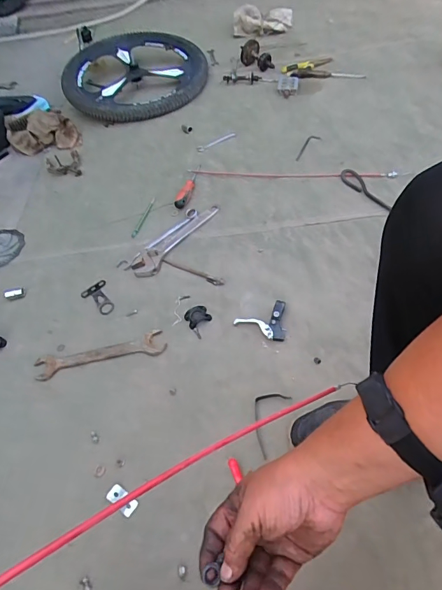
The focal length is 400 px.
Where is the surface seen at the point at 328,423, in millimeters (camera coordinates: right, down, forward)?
(90, 108, 334)

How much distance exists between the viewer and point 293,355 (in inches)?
29.57

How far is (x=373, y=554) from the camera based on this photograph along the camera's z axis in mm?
563

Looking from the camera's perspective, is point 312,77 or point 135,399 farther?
point 312,77

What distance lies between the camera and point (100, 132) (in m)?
1.399

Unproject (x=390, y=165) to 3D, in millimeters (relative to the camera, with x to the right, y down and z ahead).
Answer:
(446, -342, 1051)

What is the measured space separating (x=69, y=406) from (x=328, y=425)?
22.53 inches

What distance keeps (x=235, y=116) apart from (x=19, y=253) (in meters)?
0.794

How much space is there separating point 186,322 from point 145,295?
12.7cm

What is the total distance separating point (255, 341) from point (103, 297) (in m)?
0.373

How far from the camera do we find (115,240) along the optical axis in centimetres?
103.2

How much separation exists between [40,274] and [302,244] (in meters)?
0.643

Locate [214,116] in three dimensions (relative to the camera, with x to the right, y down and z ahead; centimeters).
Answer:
(-2.3, -60.3, 134.6)

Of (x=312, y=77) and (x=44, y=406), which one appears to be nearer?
(x=44, y=406)

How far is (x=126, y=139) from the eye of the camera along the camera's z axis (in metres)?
1.338

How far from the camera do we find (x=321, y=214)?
1.009m

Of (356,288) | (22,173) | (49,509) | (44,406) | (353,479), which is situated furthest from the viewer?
(22,173)

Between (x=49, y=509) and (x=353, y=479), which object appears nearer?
(x=353, y=479)

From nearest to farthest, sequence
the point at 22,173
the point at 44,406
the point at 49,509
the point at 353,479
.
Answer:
the point at 353,479 < the point at 49,509 < the point at 44,406 < the point at 22,173

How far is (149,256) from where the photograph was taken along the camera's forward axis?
950mm

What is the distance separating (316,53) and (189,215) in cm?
105.2

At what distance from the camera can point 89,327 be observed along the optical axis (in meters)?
0.875

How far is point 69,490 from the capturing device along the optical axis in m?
0.667
